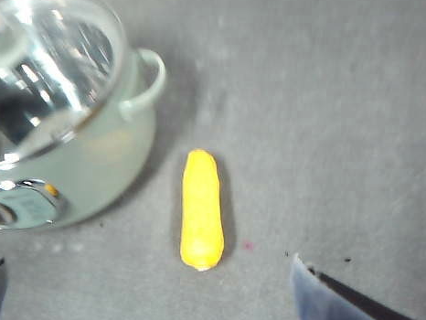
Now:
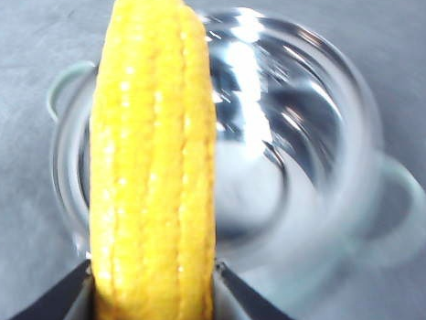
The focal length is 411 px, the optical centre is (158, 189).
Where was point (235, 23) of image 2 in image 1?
[11, 2]
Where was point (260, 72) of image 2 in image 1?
[45, 34]
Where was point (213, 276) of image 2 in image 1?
moved
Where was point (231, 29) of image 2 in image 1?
[11, 7]
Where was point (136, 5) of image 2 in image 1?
out of view
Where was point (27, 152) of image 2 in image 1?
out of view
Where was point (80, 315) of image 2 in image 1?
on the gripper
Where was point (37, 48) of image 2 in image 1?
out of view
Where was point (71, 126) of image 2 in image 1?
out of view
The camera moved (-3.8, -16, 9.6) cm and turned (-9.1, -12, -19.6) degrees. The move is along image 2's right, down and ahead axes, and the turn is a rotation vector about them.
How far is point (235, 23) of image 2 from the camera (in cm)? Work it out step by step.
In image 1: (11, 2)
Lens distortion: small
Without the rotation = (11, 2) rotated by (9.1, 12, 19.6) degrees = (177, -101)
Parallax in y = -101 − 23 = -124 px
Pixels from centre = -101 − 189 = -290 px
Depth = (focal length × move down − pixels from centre × move ahead) / parallax = (411 × (-16) − (-290) × 9.6) / (-124) = (-6576 − (-2784)) / (-124) = -3792 / (-124) = 30.6 cm
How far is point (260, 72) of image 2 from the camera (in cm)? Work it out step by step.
In image 1: (45, 34)
Lens distortion: small
Without the rotation = (45, 34) rotated by (9.1, 12, 19.6) degrees = (200, -57)
Parallax in y = -57 − 72 = -129 px
Pixels from centre = -57 − 189 = -246 px
Depth = (focal length × move down − pixels from centre × move ahead) / parallax = (411 × (-16) − (-246) × 9.6) / (-129) = (-6576 − (-2361.6)) / (-129) = -4214.4 / (-129) = 32.7 cm
